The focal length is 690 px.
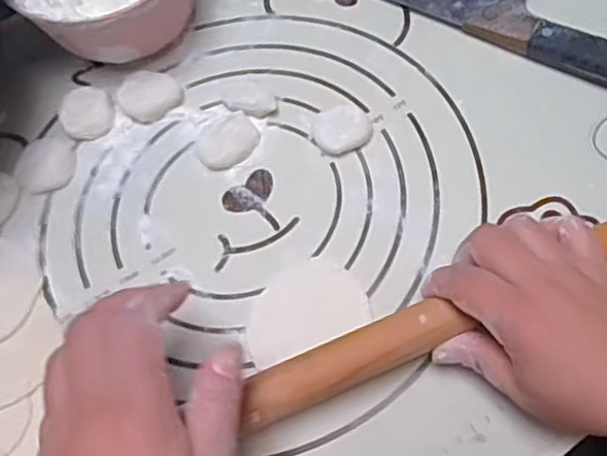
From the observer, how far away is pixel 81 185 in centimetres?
47.6

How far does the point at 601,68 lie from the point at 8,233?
39.2 cm

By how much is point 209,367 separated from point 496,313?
0.136m

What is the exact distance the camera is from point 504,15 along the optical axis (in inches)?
17.91

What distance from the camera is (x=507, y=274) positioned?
0.338m

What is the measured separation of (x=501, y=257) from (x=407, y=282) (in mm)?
83

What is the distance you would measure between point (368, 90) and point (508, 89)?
96mm

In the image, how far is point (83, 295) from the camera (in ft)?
1.468

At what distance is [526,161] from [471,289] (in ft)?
0.429

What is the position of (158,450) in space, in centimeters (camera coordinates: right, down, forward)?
(-5.6, 8.9, 30.2)

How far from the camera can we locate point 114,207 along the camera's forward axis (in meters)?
0.467

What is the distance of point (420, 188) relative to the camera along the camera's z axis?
438mm

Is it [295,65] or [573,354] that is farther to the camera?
[295,65]

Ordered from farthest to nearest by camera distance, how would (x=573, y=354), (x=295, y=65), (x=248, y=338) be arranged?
(x=295, y=65), (x=248, y=338), (x=573, y=354)

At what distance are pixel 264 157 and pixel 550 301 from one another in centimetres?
21.7

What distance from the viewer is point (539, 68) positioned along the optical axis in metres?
0.448

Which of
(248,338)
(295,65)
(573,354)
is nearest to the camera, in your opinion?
(573,354)

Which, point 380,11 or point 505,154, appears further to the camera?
point 380,11

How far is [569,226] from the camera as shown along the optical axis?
1.174ft

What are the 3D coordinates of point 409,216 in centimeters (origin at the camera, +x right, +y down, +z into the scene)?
(6.7, -0.8, 43.2)

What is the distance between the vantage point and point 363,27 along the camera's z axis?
489 mm

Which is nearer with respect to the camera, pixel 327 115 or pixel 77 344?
pixel 77 344

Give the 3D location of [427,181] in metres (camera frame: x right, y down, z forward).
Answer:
(0.080, -0.030, 0.440)
